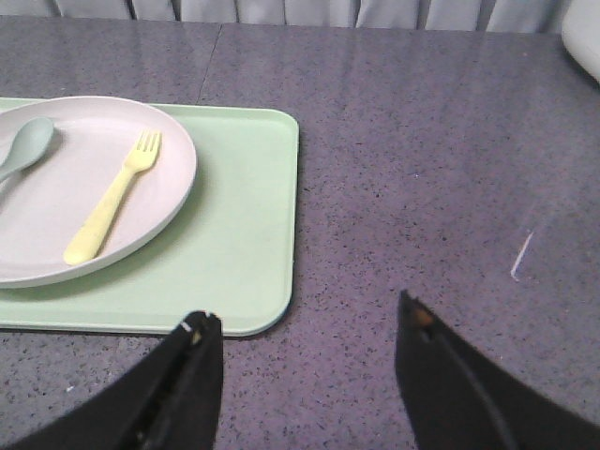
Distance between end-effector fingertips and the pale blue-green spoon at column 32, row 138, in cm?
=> 40.5 cm in a straight line.
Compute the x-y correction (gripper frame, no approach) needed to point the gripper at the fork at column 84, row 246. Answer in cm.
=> Move the gripper 16.6 cm left and 7.6 cm down.
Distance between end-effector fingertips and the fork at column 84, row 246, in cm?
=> 28.8 cm in a straight line.
